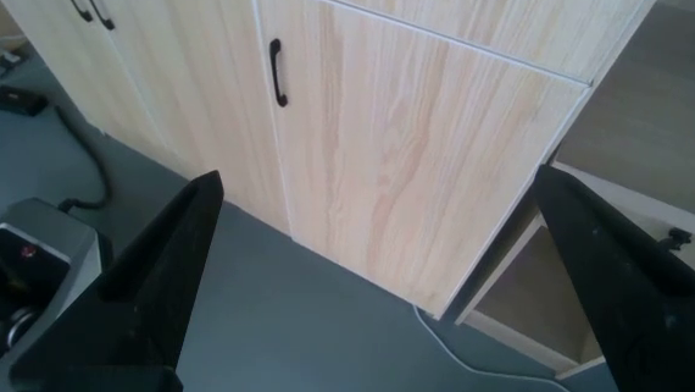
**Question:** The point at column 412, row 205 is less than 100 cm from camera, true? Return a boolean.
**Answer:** true

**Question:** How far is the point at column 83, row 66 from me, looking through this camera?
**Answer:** about 105.5 cm

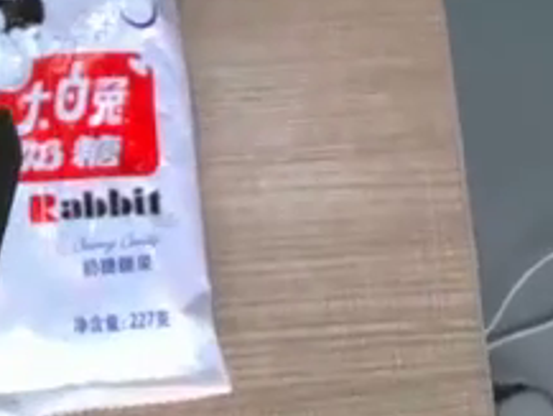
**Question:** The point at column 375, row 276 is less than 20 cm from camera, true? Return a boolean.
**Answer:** false

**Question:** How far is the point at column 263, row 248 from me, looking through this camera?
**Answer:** about 31.0 cm

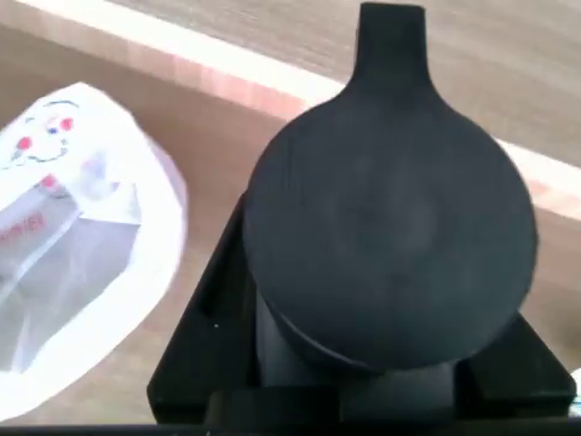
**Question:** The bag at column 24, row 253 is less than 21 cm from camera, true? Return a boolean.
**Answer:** false

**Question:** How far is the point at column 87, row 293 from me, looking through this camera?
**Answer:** about 41.6 cm

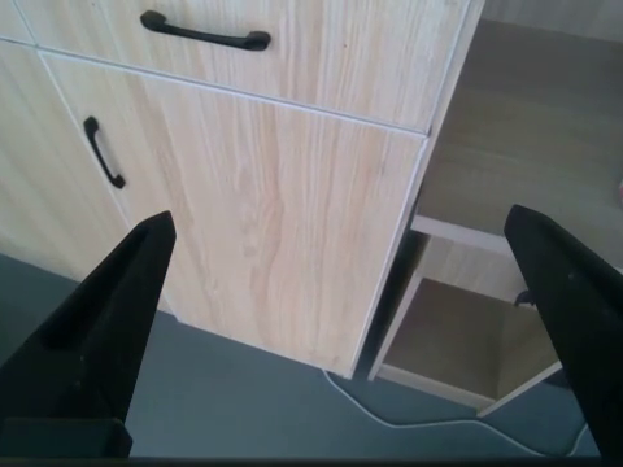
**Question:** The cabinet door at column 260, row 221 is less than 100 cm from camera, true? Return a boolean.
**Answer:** true

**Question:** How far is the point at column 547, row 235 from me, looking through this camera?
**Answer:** about 11.4 cm

